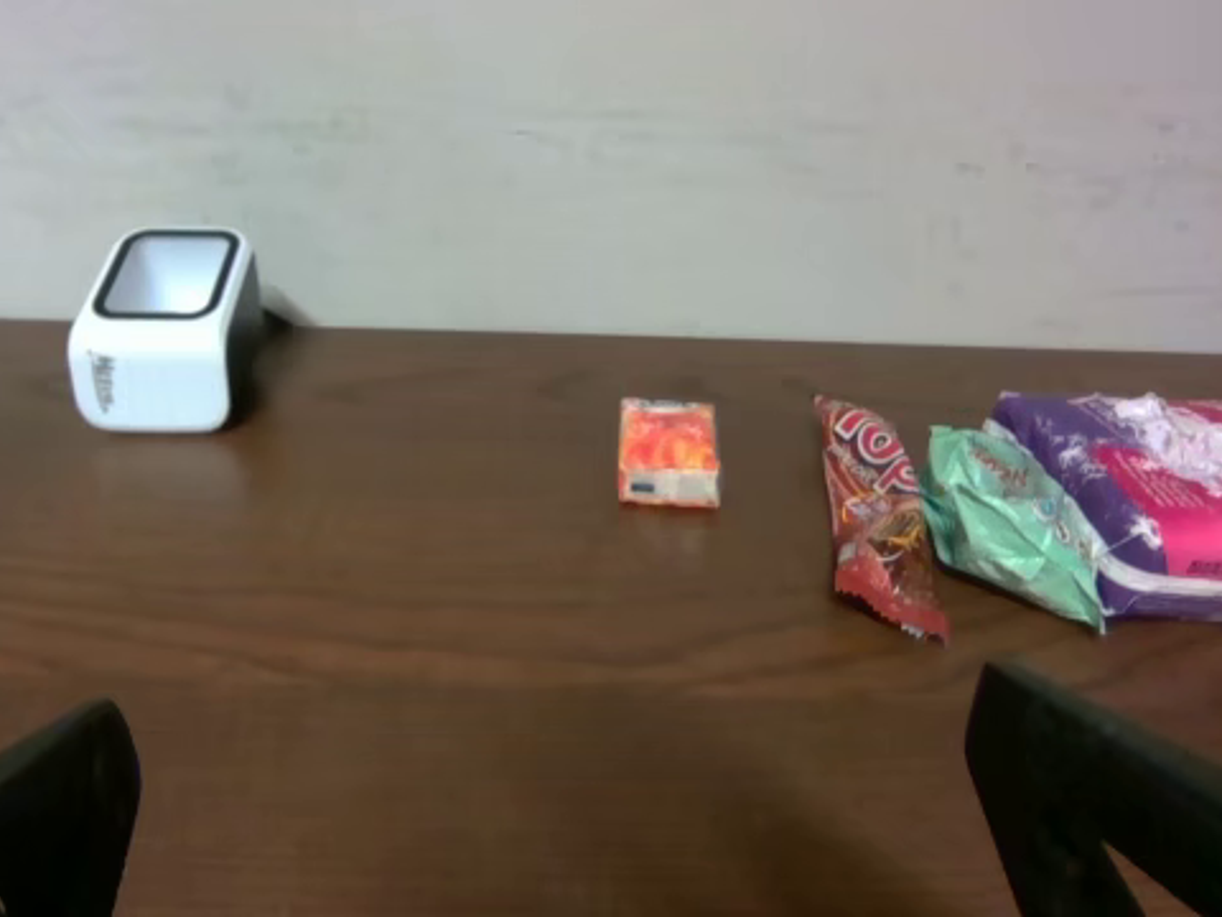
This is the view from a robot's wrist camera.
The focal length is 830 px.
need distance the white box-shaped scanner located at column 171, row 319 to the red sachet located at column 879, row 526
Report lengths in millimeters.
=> around 381 mm
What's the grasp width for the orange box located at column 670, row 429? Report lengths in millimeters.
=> around 50 mm
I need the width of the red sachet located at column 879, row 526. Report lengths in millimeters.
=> around 42 mm
